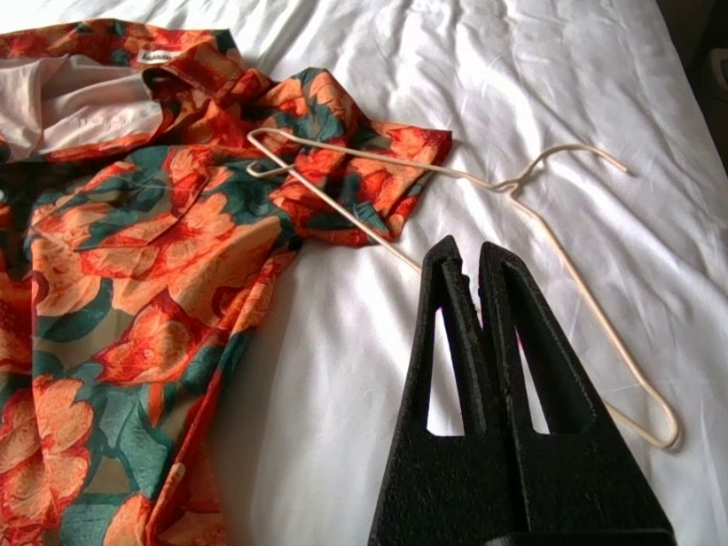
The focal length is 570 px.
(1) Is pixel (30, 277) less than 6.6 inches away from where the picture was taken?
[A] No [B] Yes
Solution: [A]
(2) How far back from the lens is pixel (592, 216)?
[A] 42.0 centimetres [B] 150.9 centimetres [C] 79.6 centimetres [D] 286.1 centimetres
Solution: [A]
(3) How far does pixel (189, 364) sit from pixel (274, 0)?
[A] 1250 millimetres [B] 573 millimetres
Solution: [B]
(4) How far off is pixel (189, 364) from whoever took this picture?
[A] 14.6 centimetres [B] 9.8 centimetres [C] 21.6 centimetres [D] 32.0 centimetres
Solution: [D]
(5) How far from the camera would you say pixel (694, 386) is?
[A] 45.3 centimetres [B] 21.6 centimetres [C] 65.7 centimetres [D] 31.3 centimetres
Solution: [D]
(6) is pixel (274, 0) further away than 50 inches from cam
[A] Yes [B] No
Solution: [B]
